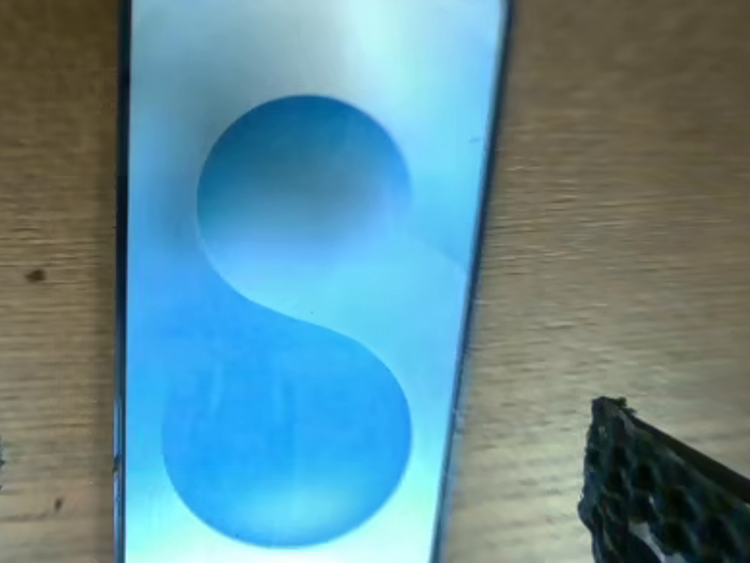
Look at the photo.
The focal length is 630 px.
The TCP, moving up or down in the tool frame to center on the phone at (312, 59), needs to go 1.8 inches up.
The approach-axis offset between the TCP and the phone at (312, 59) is 2.1 inches.
